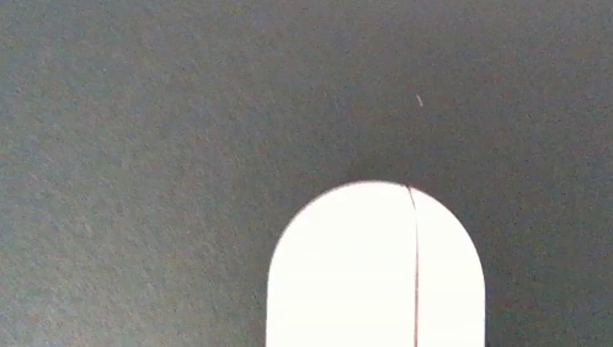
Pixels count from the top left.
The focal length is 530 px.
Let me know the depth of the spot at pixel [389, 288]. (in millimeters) Approximately 101 mm
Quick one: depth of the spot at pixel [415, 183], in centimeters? Approximately 11.4 cm
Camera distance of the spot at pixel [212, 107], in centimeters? Approximately 11.8 cm
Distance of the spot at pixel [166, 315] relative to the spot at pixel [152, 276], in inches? Approximately 0.3 in
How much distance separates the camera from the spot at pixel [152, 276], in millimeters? Approximately 118 mm
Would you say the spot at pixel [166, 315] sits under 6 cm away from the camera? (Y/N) N
